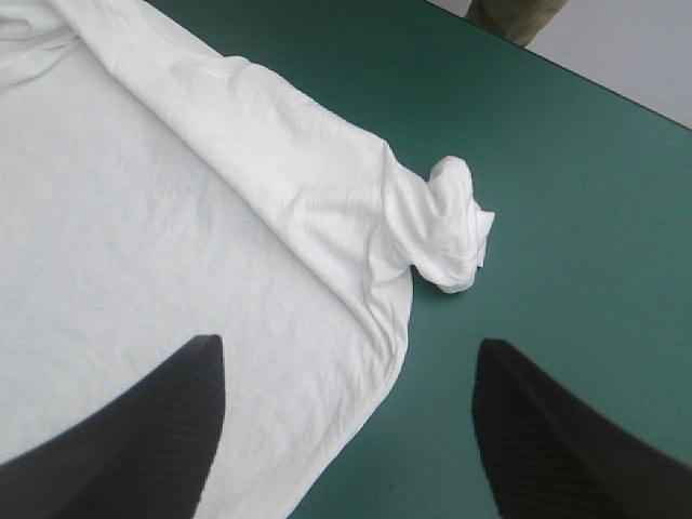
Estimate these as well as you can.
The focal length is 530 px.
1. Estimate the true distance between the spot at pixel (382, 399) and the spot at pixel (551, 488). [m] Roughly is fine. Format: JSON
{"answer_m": 0.32}
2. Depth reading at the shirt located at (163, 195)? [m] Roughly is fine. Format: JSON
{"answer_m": 0.45}
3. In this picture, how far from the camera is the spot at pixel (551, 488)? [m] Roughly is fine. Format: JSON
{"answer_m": 0.08}
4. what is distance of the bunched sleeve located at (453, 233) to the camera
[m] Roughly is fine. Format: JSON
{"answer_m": 0.41}
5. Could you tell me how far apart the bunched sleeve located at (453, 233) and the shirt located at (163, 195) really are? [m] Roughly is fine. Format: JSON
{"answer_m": 0.24}
